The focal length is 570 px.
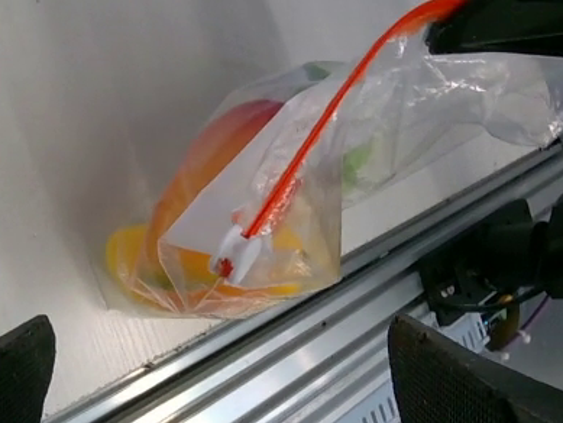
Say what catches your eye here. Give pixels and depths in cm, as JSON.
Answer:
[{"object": "slider", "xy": [236, 254], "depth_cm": 22.5}]

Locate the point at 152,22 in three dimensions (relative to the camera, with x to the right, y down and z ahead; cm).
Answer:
(-8.9, -12.9, 39.1)

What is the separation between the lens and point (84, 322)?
0.33m

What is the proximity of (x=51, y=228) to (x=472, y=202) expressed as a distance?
0.44 meters

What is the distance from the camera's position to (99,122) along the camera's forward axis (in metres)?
0.36

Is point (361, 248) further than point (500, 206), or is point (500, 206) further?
point (500, 206)

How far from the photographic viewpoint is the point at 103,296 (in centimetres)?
34.3

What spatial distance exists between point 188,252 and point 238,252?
30 mm

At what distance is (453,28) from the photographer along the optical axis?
252 millimetres

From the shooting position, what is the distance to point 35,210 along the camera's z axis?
1.059 feet

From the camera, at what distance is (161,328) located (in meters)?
0.37

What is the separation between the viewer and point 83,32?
0.36 metres

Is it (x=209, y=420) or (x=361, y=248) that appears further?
(x=361, y=248)

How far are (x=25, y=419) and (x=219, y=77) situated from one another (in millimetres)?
334

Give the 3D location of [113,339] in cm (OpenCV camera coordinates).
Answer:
(-10.6, 8.1, 34.4)

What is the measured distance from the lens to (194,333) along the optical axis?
0.38 meters

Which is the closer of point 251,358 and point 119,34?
point 119,34

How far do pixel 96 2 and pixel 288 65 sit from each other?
0.16m
